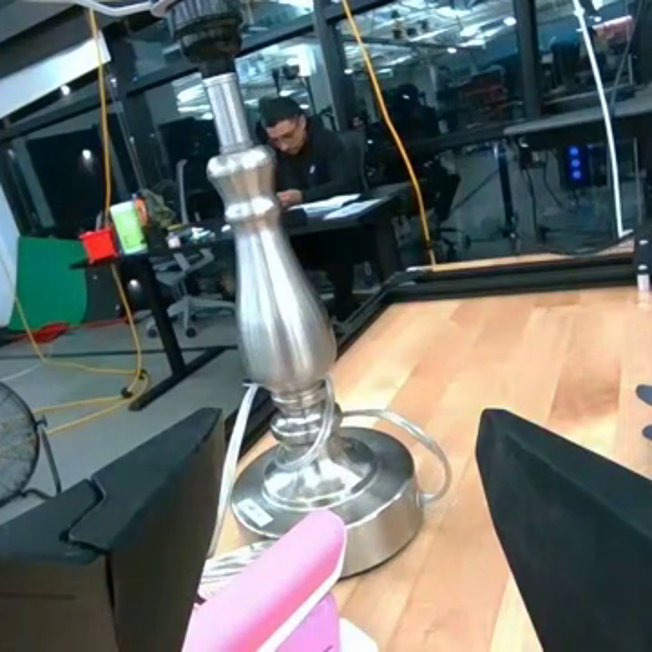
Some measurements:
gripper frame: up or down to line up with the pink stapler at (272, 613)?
down
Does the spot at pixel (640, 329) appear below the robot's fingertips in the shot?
no
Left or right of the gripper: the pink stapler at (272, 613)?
left
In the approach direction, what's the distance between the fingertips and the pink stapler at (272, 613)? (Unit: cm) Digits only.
9.2
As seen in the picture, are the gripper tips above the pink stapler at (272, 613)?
yes
